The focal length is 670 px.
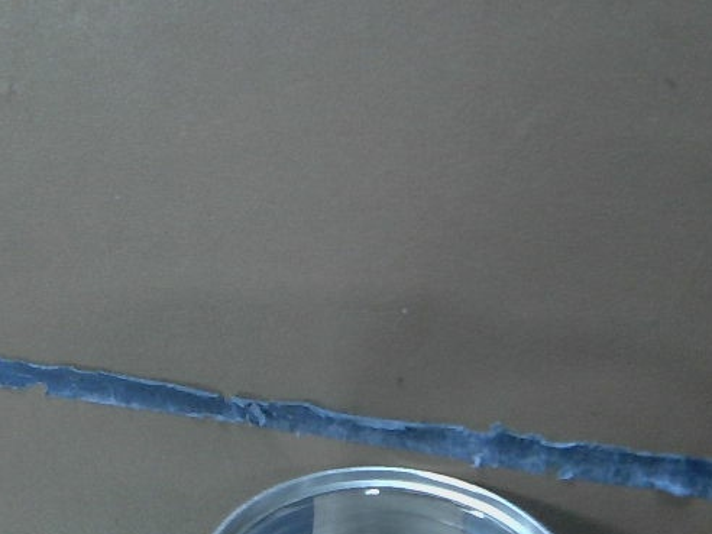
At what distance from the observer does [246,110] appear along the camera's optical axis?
0.526 feet

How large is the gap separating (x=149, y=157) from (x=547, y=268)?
10.0 centimetres

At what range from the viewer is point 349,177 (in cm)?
15.8

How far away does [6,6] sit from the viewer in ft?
0.551

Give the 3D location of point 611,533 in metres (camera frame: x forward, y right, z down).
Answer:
(0.163, 0.061, 0.064)

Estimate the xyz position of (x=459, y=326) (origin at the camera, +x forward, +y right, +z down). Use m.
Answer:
(0.160, 0.024, 0.014)

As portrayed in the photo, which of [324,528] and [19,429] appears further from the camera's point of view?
[19,429]

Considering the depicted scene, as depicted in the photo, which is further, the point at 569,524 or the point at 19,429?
the point at 19,429

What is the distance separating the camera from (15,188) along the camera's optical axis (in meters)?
0.178

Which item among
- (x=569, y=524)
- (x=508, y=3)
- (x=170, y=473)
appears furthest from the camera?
(x=170, y=473)

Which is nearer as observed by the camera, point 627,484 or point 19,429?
point 627,484

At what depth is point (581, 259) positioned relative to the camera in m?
0.151

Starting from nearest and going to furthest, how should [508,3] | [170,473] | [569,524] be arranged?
[508,3]
[569,524]
[170,473]

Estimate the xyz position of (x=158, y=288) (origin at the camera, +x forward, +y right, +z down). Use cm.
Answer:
(17.6, -5.2, 0.6)

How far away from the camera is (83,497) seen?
195 mm

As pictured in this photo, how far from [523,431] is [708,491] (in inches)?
1.68

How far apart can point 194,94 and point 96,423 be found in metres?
0.096

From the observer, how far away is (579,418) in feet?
0.521

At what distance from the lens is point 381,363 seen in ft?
0.547

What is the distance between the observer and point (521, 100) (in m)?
0.147

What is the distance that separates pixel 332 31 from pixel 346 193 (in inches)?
1.45

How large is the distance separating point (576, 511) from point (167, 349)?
0.363ft

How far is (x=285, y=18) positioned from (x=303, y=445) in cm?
10.6
